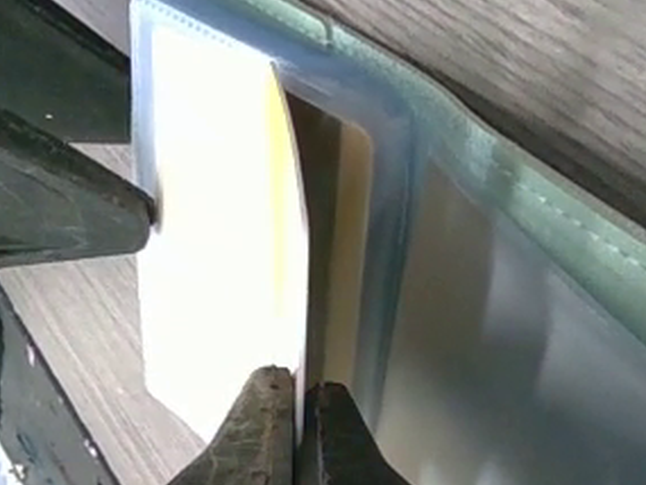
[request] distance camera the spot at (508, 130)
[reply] 5 in.
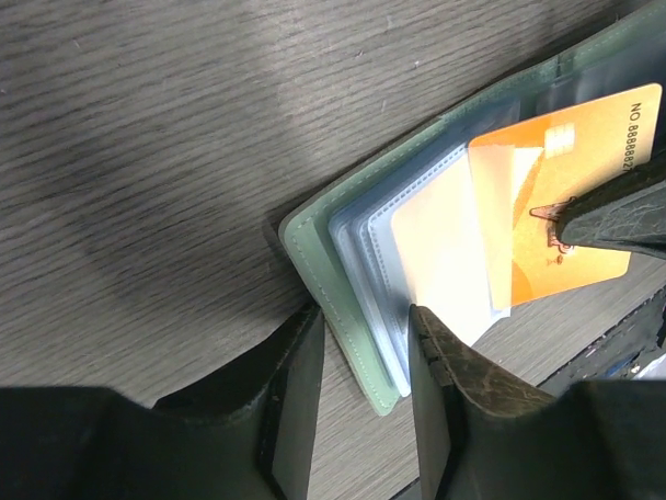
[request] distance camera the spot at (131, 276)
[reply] 5 in.
